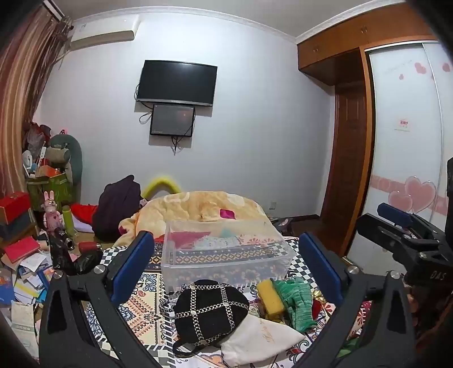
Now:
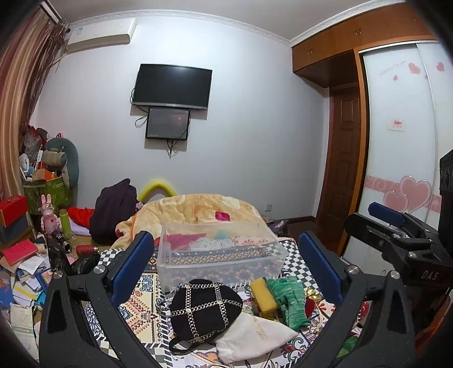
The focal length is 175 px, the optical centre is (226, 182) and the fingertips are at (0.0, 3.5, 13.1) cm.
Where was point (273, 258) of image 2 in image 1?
[280, 258]
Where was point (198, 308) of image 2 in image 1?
[203, 311]
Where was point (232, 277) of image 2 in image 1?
[238, 277]
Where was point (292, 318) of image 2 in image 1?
[298, 320]
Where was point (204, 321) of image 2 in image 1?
[209, 323]
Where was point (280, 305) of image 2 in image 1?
[287, 307]
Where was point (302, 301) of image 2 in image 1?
[309, 303]
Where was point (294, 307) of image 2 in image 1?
[301, 309]
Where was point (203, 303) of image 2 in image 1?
[208, 305]
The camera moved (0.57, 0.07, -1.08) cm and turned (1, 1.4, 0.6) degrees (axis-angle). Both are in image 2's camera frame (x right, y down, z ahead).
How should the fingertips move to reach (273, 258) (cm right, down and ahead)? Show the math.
Match in image 1: (280, 258)
Lens distortion: too large to triangulate
Estimated depth ≈ 31.2 cm
Right of the camera ≈ 9.2 cm
Down from the camera ≈ 14.9 cm
Offset = (right, down, depth) - fingertips = (9.2, 14.9, 31.2) - (0.0, 3.5, 13.1) = (9.2, 11.4, 18.1) cm
Between the fingers? no
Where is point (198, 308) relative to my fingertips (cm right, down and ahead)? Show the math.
Match in image 1: (203, 311)
Lens distortion: too large to triangulate
Estimated depth ≈ 20.0 cm
Right of the camera ≈ -4.1 cm
Down from the camera ≈ 18.1 cm
Offset = (right, down, depth) - fingertips = (-4.1, 18.1, 20.0) - (0.0, 3.5, 13.1) = (-4.1, 14.6, 6.9) cm
Between the fingers? no
